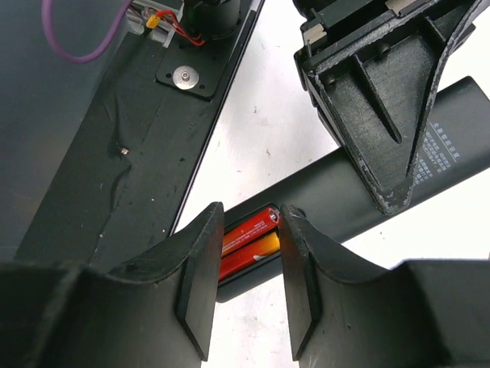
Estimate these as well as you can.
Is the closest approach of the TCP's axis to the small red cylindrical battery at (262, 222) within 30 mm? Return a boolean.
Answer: True
